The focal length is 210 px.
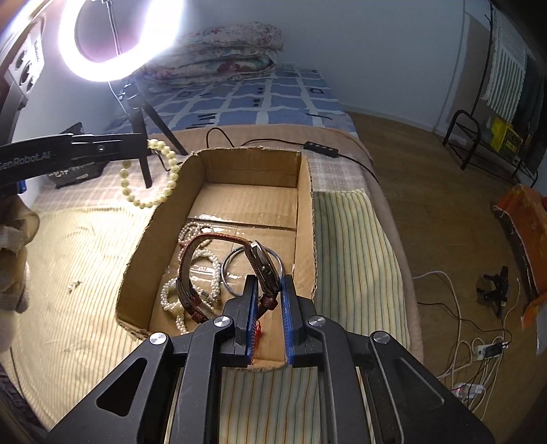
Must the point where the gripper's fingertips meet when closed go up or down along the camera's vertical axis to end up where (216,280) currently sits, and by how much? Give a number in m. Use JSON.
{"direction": "down", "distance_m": 0.022}

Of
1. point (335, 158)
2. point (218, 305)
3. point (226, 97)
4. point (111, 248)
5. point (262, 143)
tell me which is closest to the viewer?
point (218, 305)

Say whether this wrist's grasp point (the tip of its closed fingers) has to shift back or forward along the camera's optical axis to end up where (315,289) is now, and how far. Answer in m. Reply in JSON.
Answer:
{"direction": "forward", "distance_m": 0.032}

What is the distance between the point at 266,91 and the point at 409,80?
1.257 metres

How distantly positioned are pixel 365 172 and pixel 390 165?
780 millimetres

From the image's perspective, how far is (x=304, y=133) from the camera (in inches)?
17.56

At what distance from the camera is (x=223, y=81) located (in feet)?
2.788

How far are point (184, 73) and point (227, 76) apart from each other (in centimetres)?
23.1

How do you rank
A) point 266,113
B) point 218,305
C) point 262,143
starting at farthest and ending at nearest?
point 266,113 > point 262,143 > point 218,305

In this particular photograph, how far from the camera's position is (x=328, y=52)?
102.3 cm

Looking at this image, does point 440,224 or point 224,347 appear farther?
point 440,224

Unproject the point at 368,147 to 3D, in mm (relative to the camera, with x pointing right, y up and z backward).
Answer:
(568, 456, -1047)

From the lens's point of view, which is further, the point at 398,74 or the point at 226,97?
the point at 398,74

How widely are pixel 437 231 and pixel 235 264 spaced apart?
87.8 cm

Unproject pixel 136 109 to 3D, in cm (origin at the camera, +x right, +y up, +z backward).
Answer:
(-23.8, 21.2, -28.0)

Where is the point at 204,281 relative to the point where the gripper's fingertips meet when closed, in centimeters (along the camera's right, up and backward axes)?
(-7.4, -2.6, -9.8)

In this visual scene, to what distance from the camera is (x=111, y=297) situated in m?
0.212

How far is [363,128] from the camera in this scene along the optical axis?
3.903 ft

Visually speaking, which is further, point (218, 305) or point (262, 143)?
point (262, 143)

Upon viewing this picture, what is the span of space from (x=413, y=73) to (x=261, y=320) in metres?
1.836

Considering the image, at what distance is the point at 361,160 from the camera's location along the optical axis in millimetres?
386

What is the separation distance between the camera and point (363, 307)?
8.14 inches

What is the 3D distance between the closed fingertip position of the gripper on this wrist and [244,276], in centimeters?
10.8

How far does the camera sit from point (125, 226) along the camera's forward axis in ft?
0.932

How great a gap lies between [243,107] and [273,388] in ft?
2.316

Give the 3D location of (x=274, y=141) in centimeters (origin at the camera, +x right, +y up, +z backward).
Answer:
(1.1, 18.0, -41.9)

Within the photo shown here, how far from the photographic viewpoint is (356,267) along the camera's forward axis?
0.236 meters
